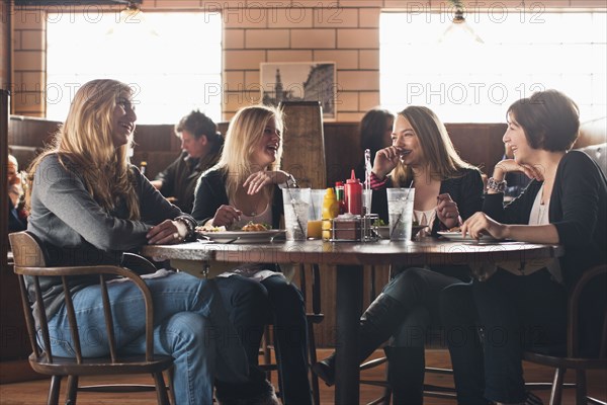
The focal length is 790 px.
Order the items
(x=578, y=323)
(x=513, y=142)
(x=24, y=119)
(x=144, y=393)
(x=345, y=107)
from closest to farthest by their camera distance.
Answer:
1. (x=578, y=323)
2. (x=513, y=142)
3. (x=144, y=393)
4. (x=24, y=119)
5. (x=345, y=107)

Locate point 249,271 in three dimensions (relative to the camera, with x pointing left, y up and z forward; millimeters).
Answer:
(203, -260, 2969)

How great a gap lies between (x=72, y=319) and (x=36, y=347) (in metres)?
0.20

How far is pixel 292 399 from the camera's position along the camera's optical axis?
2570 millimetres

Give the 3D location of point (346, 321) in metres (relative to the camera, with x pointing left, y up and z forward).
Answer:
(-0.12, -0.33, 2.20)

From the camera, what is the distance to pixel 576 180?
2.46 meters

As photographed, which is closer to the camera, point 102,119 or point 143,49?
point 102,119

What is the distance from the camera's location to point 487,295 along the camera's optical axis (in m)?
2.35

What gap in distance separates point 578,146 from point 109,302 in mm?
4643

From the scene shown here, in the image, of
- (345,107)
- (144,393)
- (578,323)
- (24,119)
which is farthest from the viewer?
(345,107)

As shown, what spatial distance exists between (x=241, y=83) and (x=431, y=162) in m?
4.29

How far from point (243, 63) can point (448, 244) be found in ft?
17.6

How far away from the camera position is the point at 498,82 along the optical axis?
7.16 m

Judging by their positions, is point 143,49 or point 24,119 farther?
point 143,49

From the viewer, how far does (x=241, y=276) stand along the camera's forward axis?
2688mm

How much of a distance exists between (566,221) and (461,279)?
1.77 ft

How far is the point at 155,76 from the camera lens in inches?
288

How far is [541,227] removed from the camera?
236 centimetres

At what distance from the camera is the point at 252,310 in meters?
2.61

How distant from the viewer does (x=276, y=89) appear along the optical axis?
7207 mm

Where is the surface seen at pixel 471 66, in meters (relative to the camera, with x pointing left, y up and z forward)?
(-1.54, 1.24, 7.21)

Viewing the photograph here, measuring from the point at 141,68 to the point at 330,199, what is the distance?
523cm

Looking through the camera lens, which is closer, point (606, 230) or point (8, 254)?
point (606, 230)
